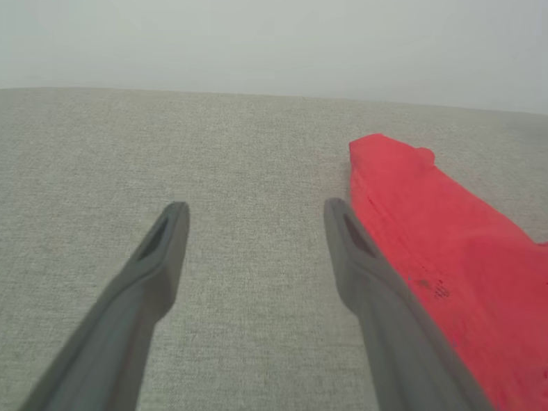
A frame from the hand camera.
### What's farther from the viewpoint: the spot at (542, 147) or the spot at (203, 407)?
The more distant is the spot at (542, 147).

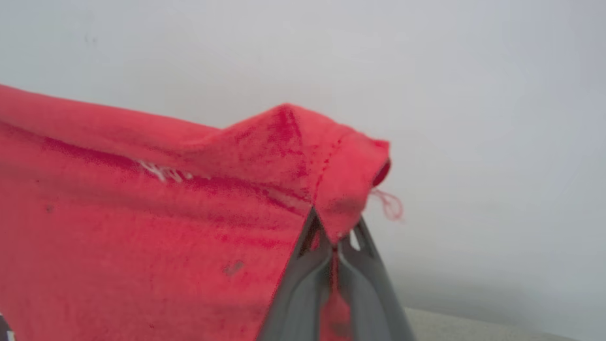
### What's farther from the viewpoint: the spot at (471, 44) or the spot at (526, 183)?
The more distant is the spot at (526, 183).

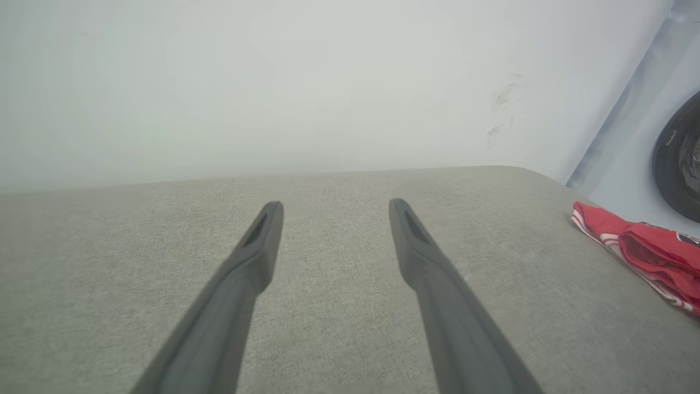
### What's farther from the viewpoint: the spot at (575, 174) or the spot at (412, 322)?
The more distant is the spot at (575, 174).

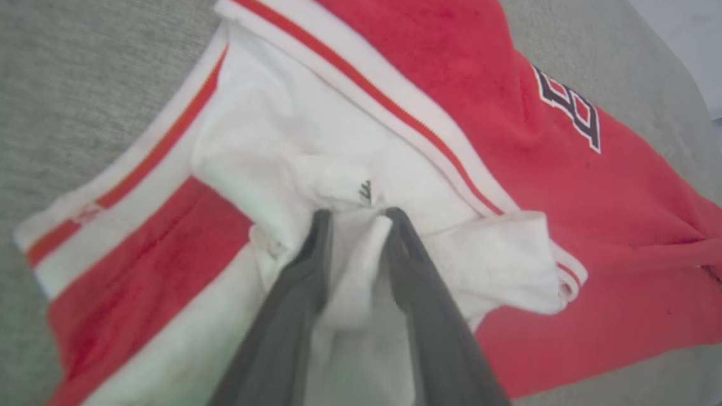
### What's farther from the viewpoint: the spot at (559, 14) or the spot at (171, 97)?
The more distant is the spot at (559, 14).

